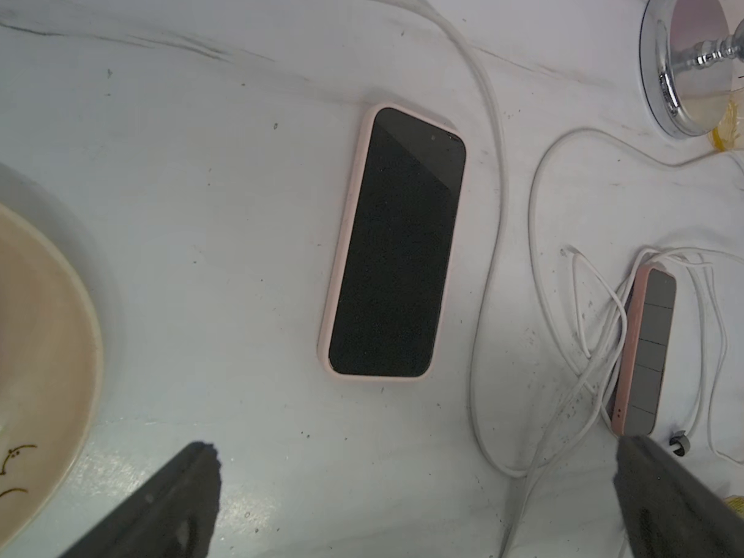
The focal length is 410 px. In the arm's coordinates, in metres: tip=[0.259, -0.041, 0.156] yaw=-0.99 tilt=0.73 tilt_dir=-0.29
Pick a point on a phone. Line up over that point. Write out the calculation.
Phone: pixel (384, 303)
Where the gripper would land: (245, 320)
Gap right in the image: about 0.078 m
Gap up in the image: about 0.000 m
Image right, in the arm's axes = (cos(yaw), sin(yaw)) = (cos(-0.99), sin(-0.99)) = (0.549, -0.836)
Image up, in the arm's axes = (-sin(yaw), cos(yaw)) = (0.836, 0.549)
Move = gap right * image right + gap up * image up = 0.078 * (0.549, -0.836) + 0.000 * (0.836, 0.549) = (0.043, -0.065) m
Target = tip + move = (0.259, -0.041) + (0.043, -0.065) = (0.302, -0.106) m
Distance to move = sqrt(0.043^2 + (-0.065)^2) = 0.078 m
Lined up already (within 0.02 m)? 0.078 >= 0.02, so no
